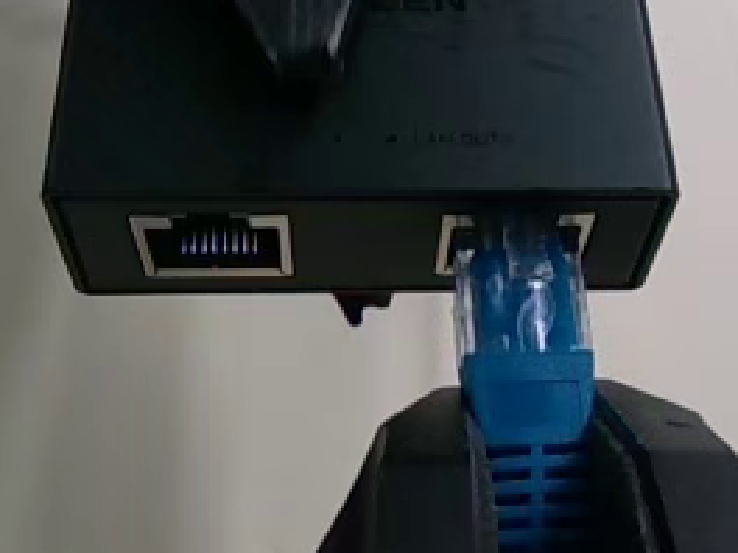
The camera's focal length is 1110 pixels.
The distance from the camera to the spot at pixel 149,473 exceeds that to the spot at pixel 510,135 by 107 millimeters.
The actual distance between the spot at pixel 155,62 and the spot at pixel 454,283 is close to 38 millimeters.
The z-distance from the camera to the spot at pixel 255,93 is 107 millimeters.
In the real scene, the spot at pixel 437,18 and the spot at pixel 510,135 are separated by 15 millimeters, point to point.
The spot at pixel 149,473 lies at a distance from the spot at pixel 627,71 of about 136 millimeters.
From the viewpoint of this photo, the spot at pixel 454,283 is 117 millimeters away.
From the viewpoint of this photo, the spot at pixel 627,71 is 115 millimeters away.
